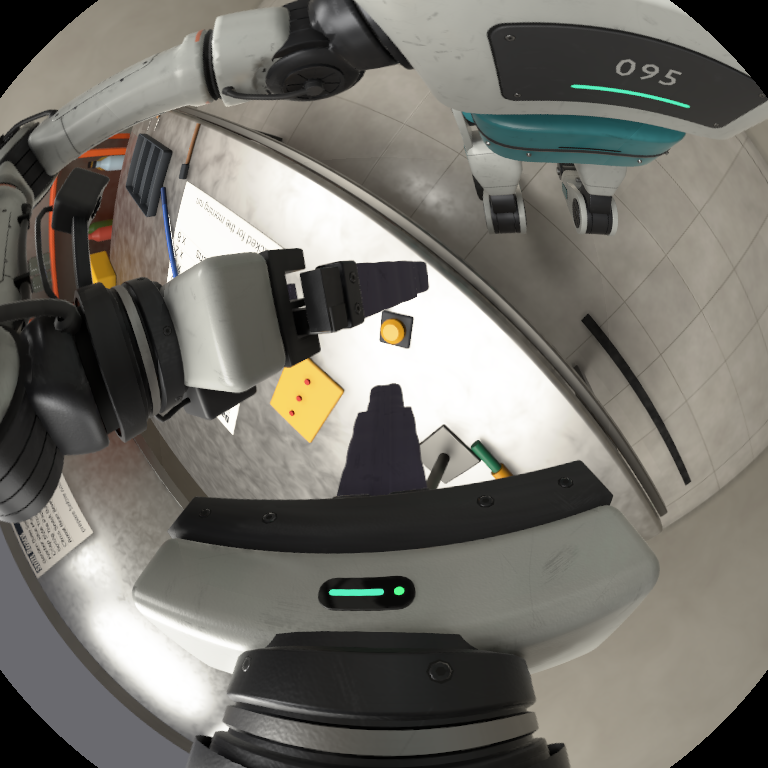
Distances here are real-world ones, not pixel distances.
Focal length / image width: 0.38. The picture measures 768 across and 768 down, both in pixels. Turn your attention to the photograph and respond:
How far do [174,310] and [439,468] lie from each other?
406 millimetres

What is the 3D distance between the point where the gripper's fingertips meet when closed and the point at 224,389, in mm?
132

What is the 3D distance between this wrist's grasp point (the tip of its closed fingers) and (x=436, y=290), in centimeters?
22.1

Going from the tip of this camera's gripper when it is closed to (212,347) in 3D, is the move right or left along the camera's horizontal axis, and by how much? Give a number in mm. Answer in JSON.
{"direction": "left", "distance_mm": 59}

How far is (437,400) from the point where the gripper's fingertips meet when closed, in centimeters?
24.0

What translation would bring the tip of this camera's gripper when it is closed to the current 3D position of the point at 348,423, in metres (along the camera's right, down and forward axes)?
(-0.069, 0.063, 0.328)

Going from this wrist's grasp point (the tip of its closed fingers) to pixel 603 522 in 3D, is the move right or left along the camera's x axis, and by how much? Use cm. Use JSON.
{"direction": "right", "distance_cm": 4.8}

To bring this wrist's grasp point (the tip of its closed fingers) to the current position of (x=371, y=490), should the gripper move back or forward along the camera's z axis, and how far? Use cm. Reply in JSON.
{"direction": "back", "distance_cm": 11.4}

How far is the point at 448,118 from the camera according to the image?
0.829 metres

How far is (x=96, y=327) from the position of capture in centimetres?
6.0

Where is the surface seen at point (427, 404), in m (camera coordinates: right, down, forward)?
(0.068, 0.032, 0.445)

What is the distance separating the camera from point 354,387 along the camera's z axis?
49.5cm

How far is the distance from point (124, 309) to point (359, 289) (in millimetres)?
97

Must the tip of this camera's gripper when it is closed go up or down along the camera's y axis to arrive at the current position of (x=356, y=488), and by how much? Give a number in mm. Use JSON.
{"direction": "down", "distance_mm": 25}

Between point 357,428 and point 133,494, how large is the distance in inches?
94.89

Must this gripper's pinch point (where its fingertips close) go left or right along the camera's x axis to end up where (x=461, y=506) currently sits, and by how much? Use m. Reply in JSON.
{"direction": "right", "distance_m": 0.017}

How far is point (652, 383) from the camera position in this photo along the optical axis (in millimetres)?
883

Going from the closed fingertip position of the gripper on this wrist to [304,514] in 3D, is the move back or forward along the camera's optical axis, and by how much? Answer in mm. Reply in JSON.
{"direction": "back", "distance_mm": 137}

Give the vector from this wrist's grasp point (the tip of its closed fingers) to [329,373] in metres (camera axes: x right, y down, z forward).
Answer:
(-0.100, -0.030, 0.299)

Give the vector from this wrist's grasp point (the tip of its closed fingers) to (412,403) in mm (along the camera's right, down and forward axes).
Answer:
(43, 20, 248)
